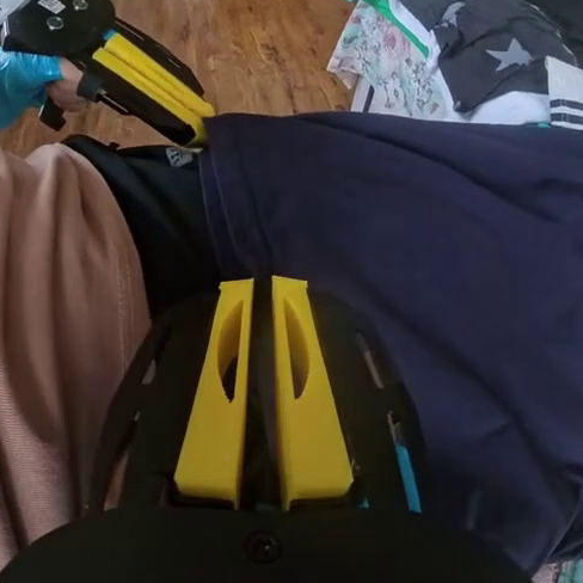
[request] dist the spot at x=263, y=74 to the spot at x=274, y=38 in centimeters?
[reply] 31.1 cm
[request] Which of the spot at x=380, y=68 and the spot at x=274, y=38 is at the greater distance from the camera?
[reply] the spot at x=274, y=38
[request] Is the spot at x=372, y=1 at a shallower depth than the spot at x=263, y=74?
[reply] yes
